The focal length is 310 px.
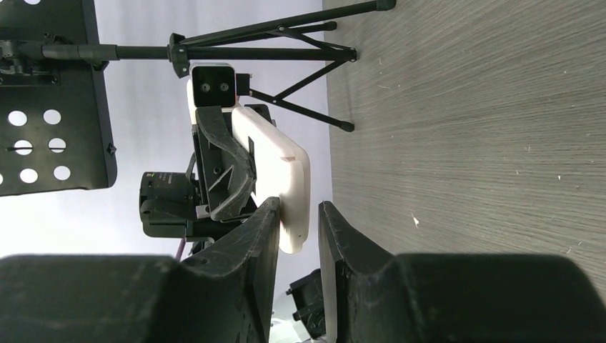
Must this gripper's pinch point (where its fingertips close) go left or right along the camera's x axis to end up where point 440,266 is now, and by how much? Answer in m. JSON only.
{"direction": "right", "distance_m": 0.018}

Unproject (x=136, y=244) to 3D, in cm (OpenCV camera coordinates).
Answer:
(-37.7, 16.2, 68.9)

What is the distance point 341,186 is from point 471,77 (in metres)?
0.394

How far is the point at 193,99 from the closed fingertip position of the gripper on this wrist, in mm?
204

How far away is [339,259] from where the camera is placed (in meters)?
0.079

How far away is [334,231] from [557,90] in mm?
238

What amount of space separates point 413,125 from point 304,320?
1.021 feet

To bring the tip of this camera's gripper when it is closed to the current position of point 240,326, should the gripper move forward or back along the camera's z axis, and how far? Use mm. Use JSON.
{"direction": "back", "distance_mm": 84}

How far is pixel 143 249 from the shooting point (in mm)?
693

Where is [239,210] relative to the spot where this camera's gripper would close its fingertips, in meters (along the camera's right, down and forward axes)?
(-0.046, 0.011, 0.081)

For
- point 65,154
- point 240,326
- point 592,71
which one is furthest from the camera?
point 65,154

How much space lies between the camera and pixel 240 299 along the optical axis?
65 mm

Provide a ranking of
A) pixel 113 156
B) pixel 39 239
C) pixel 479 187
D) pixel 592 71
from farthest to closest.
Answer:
pixel 39 239
pixel 113 156
pixel 479 187
pixel 592 71

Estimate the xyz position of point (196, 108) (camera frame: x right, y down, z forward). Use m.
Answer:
(-0.096, -0.057, 0.275)

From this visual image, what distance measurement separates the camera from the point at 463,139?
327 millimetres

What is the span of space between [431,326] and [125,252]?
2.587 ft

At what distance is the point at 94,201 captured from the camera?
662 millimetres

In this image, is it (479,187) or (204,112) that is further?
(479,187)

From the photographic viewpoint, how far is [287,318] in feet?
1.474

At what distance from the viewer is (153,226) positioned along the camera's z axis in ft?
1.088

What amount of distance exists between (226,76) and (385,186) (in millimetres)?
305

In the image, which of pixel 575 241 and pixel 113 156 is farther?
pixel 113 156

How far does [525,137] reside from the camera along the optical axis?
10.20 inches

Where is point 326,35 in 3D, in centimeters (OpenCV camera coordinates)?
(4.9, -30.3, 68.1)

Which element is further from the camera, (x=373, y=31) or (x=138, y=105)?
(x=138, y=105)

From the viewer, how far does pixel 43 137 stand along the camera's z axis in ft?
1.508
